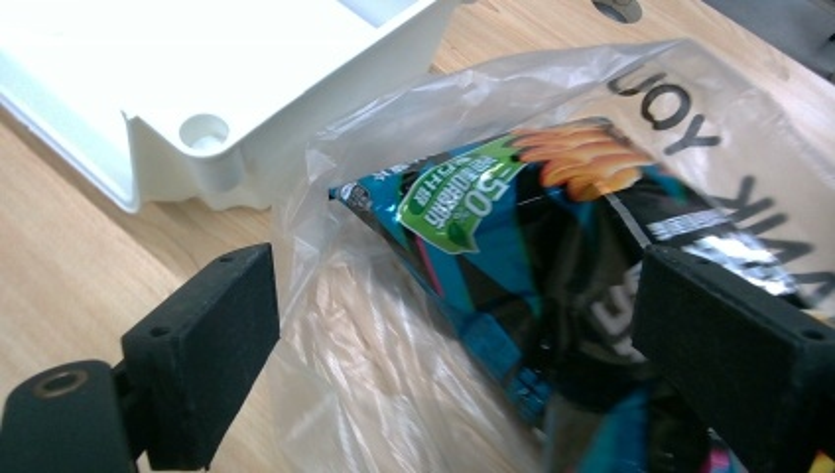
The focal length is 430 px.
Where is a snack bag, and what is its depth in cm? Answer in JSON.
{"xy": [520, 217], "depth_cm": 15.2}
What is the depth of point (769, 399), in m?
0.064
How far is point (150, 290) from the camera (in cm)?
19.1
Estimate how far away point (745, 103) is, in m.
0.231
